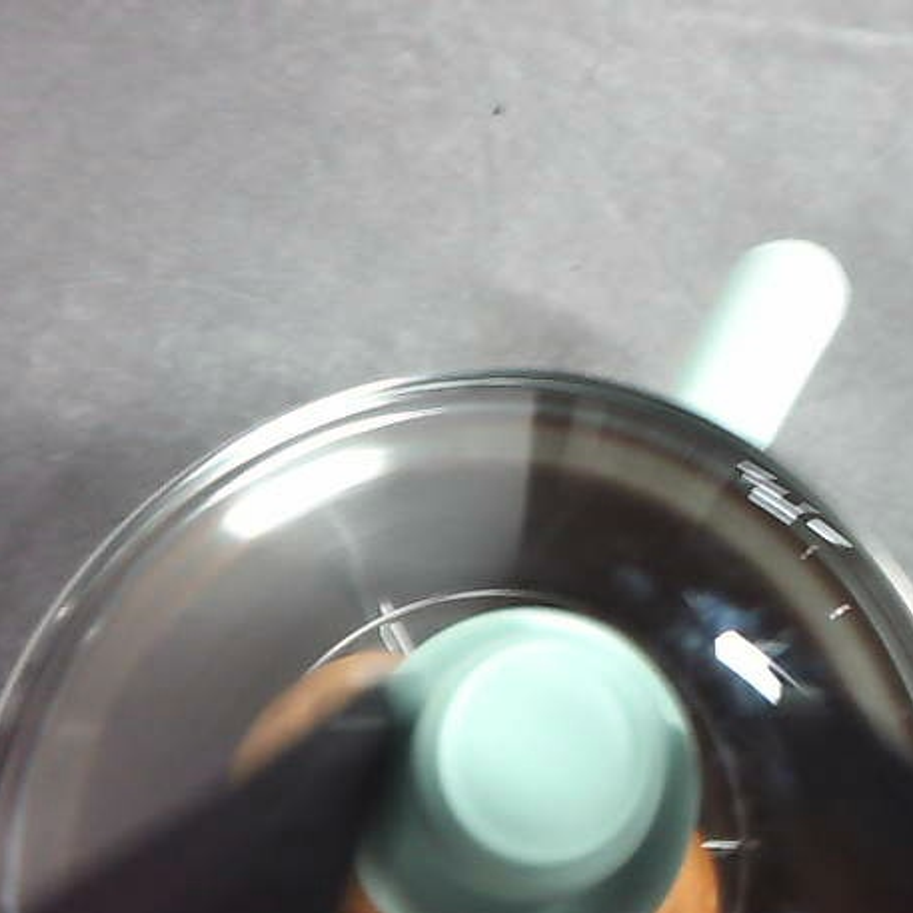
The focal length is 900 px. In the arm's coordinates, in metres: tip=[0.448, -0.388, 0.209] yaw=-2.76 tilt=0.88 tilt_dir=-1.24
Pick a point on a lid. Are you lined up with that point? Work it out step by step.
Lid: at (394, 510)
Going straight down, the gripper lands at: (591, 698)
Error right in the image ≈ -0.036 m
Error up in the image ≈ 0.047 m
Image right, in the arm's axes = (cos(yaw), sin(yaw)) = (cos(-2.76), sin(-2.76)) = (-0.928, -0.372)
Image up, in the arm's axes = (-sin(yaw), cos(yaw)) = (0.372, -0.928)
Move = error right × image right + error up × image up = -0.036 × (-0.928, -0.372) + 0.047 × (0.372, -0.928) = (0.051, -0.030) m
Target = tip + move = (0.448, -0.388) + (0.051, -0.030) = (0.499, -0.418) m
Length of the move = √(0.051² + (-0.030)²) = 0.059 m
Lined up (within 0.02 m)? 0.059 ≥ 0.02, so no
